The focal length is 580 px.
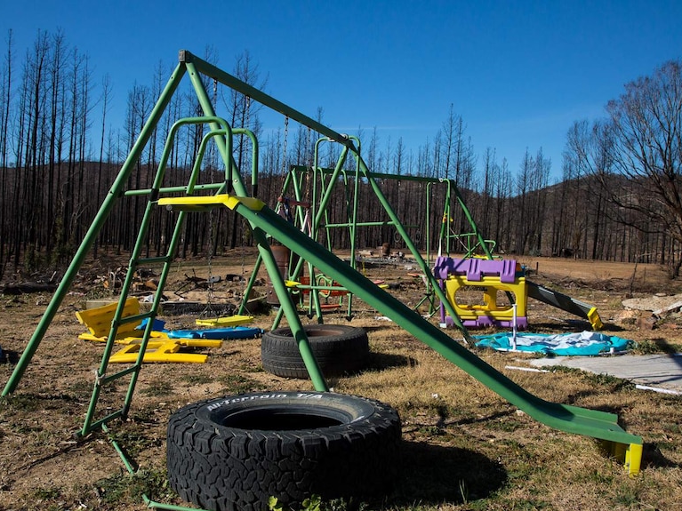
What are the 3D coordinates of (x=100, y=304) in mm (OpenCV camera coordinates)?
(-4205, 853, 9993)

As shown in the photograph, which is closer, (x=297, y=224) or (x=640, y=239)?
(x=297, y=224)

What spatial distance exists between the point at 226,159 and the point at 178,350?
440cm

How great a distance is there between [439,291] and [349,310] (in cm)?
199

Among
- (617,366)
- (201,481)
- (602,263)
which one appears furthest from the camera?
(602,263)

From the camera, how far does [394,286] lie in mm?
17976

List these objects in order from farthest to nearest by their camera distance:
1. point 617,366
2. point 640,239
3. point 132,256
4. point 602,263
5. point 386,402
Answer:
point 640,239 → point 602,263 → point 617,366 → point 386,402 → point 132,256

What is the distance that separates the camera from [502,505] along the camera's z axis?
2.87m

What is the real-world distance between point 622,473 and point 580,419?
1.23 ft

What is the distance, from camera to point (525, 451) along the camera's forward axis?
3691 millimetres

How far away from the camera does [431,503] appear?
2.86m

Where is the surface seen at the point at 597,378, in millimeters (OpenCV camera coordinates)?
(2584, 1239, 5928)

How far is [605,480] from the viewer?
124 inches

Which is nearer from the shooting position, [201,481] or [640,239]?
[201,481]

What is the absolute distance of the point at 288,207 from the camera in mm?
9417

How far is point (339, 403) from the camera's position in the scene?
346 centimetres

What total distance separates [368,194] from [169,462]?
1884 inches

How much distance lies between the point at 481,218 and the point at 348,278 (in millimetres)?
56784

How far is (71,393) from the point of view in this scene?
527 cm

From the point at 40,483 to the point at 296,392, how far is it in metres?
1.52

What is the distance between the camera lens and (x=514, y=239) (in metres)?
62.8

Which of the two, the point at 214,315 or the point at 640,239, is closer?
the point at 214,315

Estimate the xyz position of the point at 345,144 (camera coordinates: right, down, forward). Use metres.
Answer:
(0.06, -1.51, 7.86)
